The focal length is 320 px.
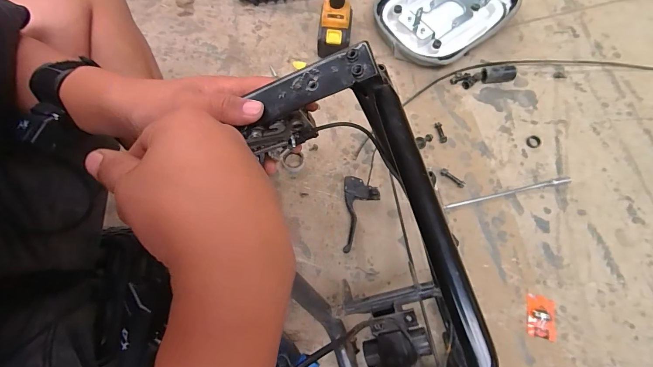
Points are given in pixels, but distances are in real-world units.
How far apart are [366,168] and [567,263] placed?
1.447ft

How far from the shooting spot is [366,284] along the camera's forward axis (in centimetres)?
62.1

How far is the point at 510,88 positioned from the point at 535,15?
0.264 metres

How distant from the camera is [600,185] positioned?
0.695m

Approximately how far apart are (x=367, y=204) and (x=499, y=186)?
29.1 cm

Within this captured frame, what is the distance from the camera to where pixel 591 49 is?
821 millimetres

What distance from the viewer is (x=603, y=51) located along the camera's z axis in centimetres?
82.0

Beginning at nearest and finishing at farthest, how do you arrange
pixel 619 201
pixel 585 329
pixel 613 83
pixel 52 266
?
pixel 52 266 < pixel 585 329 < pixel 619 201 < pixel 613 83

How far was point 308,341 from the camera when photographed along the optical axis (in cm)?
58.7

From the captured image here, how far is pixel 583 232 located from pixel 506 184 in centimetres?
17.5

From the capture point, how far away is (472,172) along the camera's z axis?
0.704 m

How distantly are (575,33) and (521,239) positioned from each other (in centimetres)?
59.6

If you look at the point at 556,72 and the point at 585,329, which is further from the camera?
the point at 556,72

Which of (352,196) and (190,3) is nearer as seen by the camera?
(352,196)

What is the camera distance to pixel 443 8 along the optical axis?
85.0 cm

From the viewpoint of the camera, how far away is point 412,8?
2.769 ft

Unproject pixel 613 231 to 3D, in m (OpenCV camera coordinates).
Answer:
(0.591, 0.098, 0.661)

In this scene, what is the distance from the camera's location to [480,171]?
2.310ft

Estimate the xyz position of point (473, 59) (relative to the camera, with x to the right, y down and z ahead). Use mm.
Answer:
(371, -313, 811)

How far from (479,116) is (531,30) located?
0.318 metres

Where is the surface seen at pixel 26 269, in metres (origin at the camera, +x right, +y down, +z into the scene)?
(-0.351, 0.100, 0.376)

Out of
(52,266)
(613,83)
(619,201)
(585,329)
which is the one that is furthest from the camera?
(613,83)

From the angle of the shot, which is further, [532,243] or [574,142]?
[574,142]
